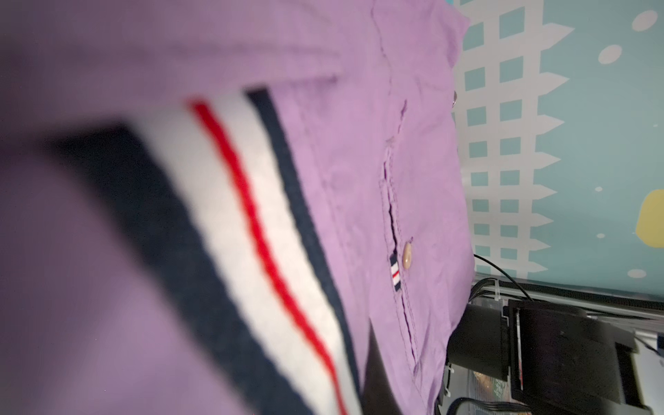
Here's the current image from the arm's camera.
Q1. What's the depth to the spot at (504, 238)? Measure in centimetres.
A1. about 48.3 cm

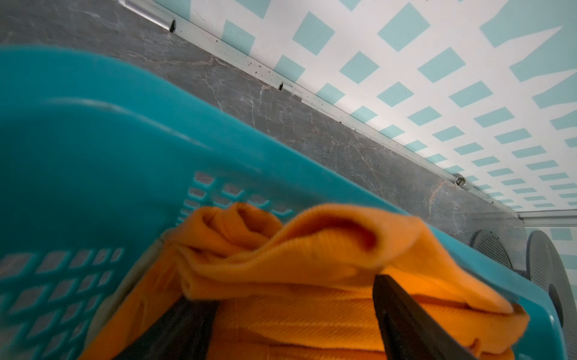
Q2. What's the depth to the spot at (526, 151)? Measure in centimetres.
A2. about 30.2 cm

